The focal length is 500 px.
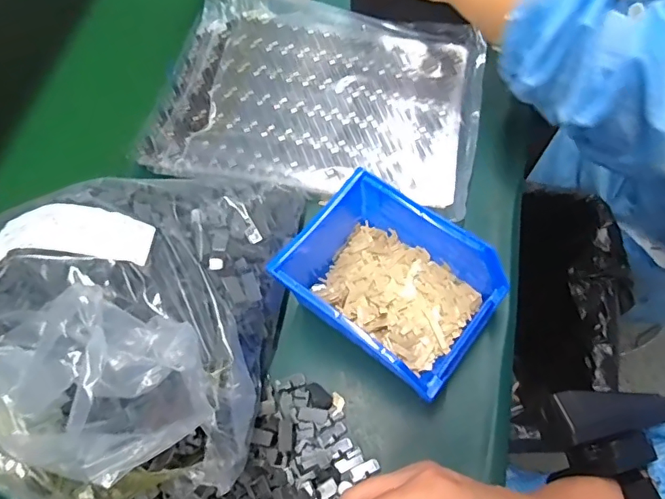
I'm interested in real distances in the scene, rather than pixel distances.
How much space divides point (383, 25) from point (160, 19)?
0.288 metres

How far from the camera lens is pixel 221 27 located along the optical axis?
541 mm

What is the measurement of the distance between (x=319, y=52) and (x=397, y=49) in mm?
79

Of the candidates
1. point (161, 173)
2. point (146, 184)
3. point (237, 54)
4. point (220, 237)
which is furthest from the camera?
point (237, 54)

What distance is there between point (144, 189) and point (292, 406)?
20.3 cm

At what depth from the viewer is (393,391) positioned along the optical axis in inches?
14.60

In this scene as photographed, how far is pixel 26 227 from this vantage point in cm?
33.5

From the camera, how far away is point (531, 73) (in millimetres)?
376

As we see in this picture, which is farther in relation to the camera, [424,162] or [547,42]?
[424,162]

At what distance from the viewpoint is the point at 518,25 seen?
369 millimetres

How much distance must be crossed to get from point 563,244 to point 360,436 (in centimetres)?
39.8

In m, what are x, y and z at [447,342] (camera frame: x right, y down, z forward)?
(0.086, 0.069, 0.365)

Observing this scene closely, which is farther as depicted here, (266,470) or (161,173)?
(161,173)

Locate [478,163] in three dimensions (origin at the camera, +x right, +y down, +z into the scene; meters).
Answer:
(0.133, -0.077, 0.446)

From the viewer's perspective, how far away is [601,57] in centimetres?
35.7

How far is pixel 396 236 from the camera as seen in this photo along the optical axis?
40.3cm

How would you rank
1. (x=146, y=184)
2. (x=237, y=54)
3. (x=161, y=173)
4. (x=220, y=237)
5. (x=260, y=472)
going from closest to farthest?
(x=260, y=472) < (x=220, y=237) < (x=146, y=184) < (x=161, y=173) < (x=237, y=54)

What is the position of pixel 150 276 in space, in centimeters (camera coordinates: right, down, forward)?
(-11.4, 1.8, 33.3)

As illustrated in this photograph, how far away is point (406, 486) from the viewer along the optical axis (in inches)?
9.44

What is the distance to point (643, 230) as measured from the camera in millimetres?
609

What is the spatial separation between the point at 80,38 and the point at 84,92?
6.0 cm

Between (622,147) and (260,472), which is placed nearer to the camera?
(260,472)

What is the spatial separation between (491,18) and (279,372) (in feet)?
1.075
